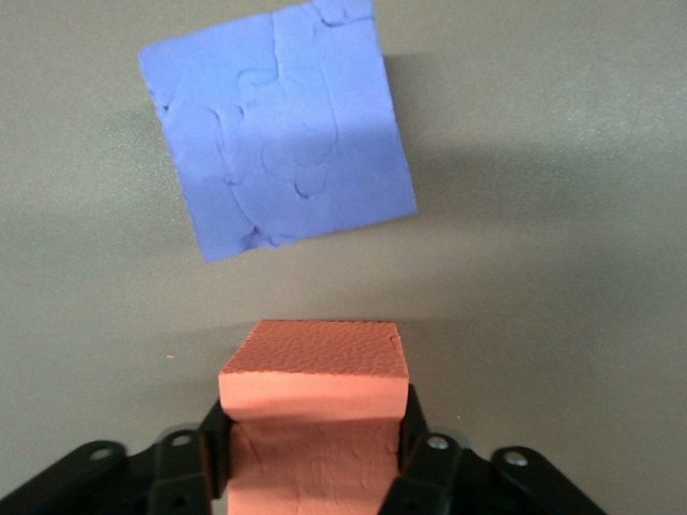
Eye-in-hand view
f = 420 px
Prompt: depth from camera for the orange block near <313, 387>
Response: 132 millimeters

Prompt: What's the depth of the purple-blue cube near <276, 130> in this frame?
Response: 107 millimeters

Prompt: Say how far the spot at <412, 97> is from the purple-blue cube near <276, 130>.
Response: 77 millimeters

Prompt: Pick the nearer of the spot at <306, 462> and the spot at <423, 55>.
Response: the spot at <306, 462>

